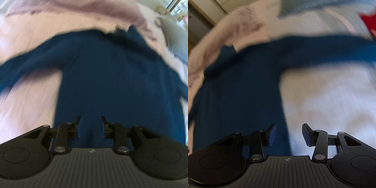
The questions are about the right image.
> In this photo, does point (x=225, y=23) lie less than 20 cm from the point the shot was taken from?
no
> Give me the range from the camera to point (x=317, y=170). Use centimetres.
4.3 cm
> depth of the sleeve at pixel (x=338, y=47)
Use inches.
7.6 in
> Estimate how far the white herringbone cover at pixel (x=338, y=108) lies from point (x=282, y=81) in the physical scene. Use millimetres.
123 mm
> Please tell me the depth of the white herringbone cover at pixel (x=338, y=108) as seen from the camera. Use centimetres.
15.7 cm
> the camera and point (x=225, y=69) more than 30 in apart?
no
